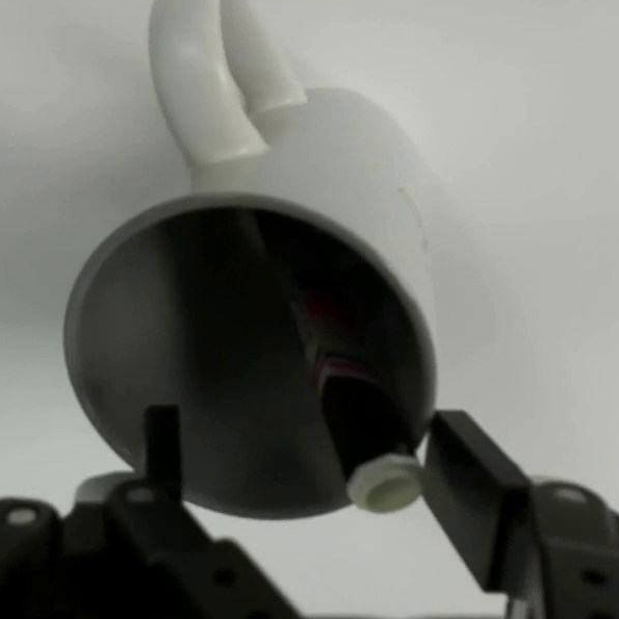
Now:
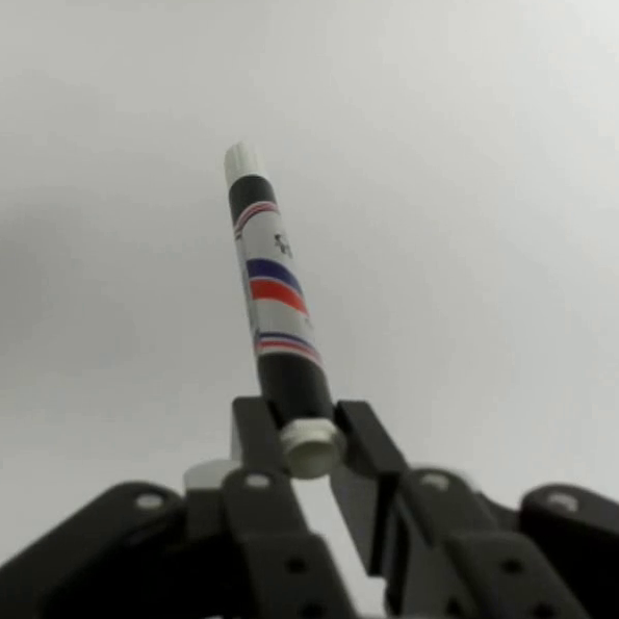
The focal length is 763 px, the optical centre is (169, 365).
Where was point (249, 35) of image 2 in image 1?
out of view
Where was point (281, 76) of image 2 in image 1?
out of view
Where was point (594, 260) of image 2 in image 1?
out of view
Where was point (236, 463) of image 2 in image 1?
on the gripper
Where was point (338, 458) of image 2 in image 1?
on the gripper
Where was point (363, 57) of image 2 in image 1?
out of view
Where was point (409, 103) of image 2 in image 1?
out of view
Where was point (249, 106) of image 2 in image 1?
out of view
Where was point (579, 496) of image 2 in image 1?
on the gripper
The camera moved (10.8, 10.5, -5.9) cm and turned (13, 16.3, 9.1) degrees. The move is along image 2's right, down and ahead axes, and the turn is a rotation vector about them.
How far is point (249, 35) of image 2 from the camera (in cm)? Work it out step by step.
In image 1: out of view, so can't triangulate
Depth by eye ≈ 33.2 cm
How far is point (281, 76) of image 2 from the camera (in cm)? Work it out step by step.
In image 1: out of view, so can't triangulate
Depth by eye ≈ 33.9 cm
